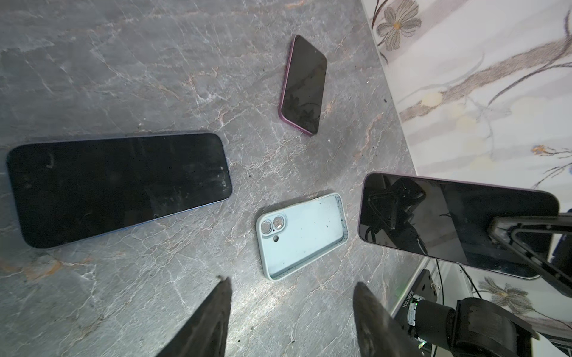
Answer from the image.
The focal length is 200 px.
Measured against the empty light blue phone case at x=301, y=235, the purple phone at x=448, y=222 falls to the right in the image.
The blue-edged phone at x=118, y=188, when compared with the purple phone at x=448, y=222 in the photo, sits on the left.
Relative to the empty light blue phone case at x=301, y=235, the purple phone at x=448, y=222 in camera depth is closer.
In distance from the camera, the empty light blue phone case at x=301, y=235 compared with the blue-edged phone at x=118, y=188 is farther.
